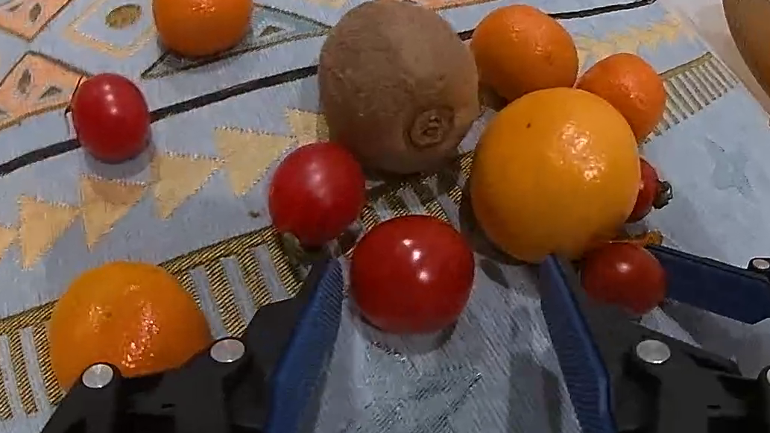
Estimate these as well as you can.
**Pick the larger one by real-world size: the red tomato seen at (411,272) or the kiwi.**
The kiwi

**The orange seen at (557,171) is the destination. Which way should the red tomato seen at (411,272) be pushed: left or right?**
Right

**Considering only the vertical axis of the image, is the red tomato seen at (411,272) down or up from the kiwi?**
Down

